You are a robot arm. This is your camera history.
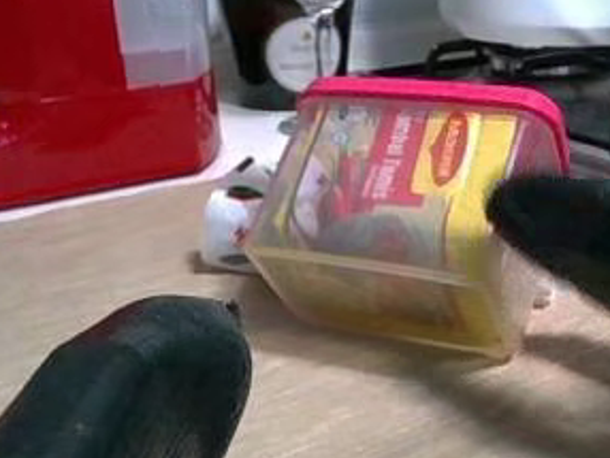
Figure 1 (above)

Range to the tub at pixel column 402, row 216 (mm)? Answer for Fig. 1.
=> 253
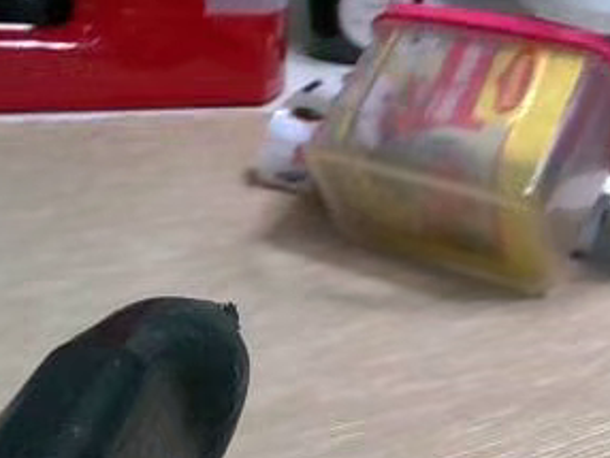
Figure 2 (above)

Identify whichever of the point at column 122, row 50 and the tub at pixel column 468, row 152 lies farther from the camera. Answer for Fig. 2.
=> point at column 122, row 50
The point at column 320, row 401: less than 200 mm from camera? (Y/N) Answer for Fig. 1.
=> N
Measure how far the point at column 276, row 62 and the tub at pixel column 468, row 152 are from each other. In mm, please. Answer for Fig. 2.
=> 276
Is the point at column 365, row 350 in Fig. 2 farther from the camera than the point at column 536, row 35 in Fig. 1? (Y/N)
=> N
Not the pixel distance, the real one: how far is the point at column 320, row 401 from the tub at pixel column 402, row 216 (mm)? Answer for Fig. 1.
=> 58
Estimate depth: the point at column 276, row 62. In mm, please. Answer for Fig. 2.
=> 515
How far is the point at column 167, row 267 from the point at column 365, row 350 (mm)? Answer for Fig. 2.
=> 79
